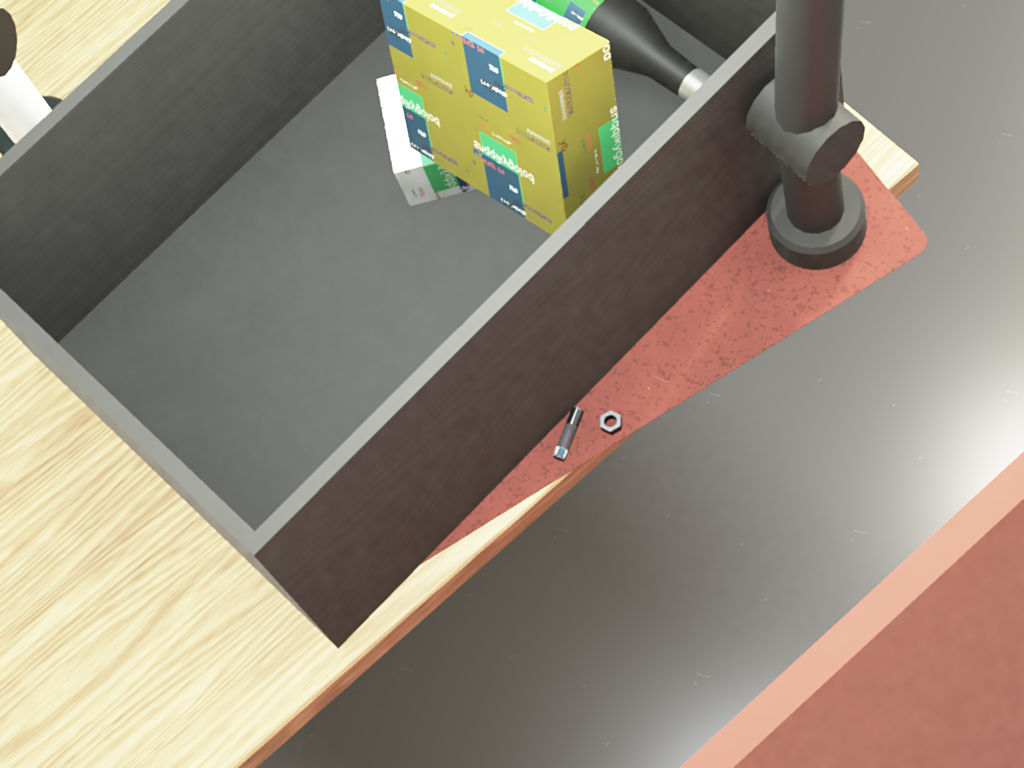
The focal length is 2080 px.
> is the camera less than 3 meters away from the nut @ <608, 417>
1: No
2: Yes
2
> Depth to the box @ <507, 100>, please.
1: 1.5 meters
2: 0.9 meters
3: 0.3 meters
4: 0.5 meters
1
> farther from camera: the surface at <884, 415> or the battery @ <568, 434>?
1: the surface at <884, 415>
2: the battery @ <568, 434>
1
> Verify: the bottle @ <633, 41> has smaller depth from the camera than the surface at <763, 470>.
1: Yes
2: No
1
> what depth is the surface at <264, 113> at
1: 3.6 meters
2: 1.8 meters
3: 0.9 meters
2
> depth of the surface at <286, 210>
1: 1.8 meters
2: 2.8 meters
1
